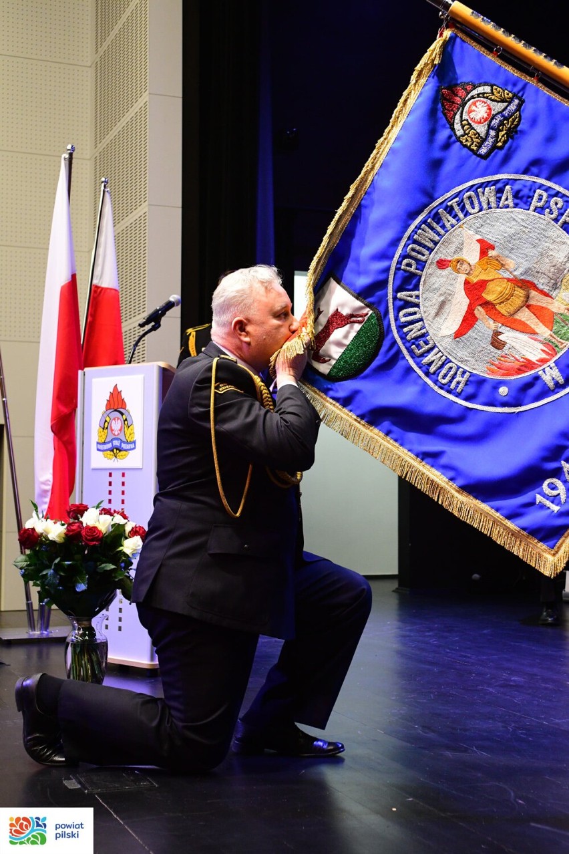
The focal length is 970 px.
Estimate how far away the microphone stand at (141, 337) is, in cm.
372.1
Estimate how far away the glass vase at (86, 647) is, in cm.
288.1
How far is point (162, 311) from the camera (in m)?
3.701
